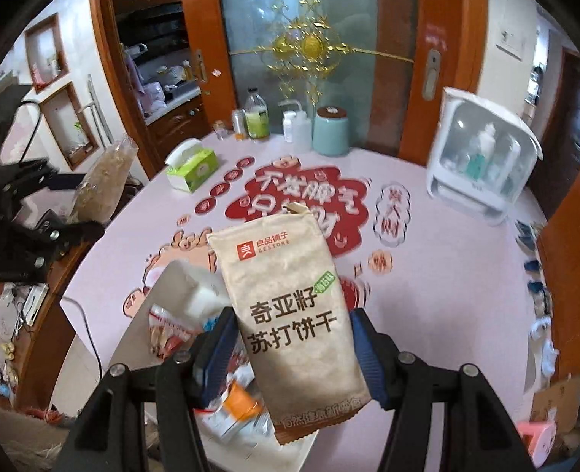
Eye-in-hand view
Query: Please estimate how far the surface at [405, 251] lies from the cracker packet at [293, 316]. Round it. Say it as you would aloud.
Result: Forty-one centimetres.
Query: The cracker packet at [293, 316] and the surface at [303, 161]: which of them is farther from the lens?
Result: The surface at [303, 161].
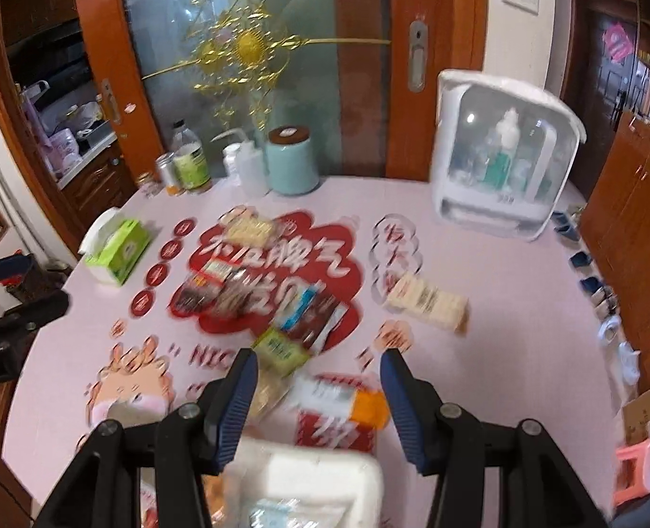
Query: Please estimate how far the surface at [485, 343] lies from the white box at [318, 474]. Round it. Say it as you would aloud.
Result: Twenty-nine centimetres.
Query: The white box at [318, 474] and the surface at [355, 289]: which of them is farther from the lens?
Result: The surface at [355, 289].
